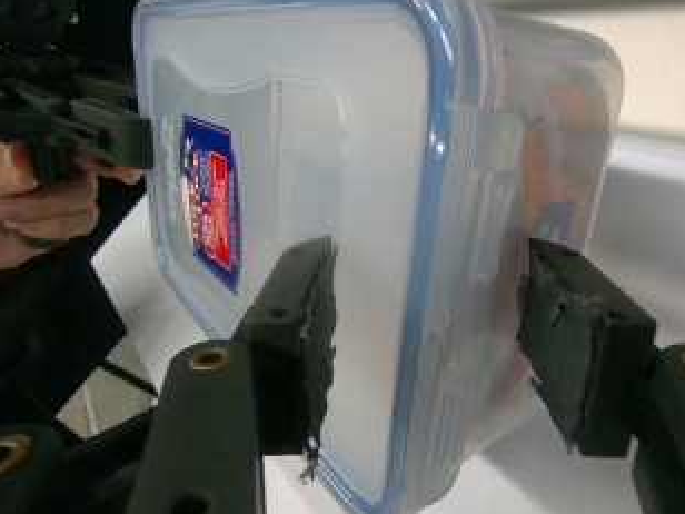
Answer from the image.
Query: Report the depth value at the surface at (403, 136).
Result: Its depth is about 8.6 centimeters.
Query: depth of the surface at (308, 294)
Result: That's 8.1 centimeters.
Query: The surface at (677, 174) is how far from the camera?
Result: It's about 20.5 centimeters away.
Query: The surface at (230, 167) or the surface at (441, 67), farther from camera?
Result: The surface at (230, 167), it's more distant.
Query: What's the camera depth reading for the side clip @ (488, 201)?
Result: 8.6 centimeters or so.
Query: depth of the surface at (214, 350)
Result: Its depth is about 7.1 centimeters.
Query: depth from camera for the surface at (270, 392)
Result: Maybe 7.3 centimeters.
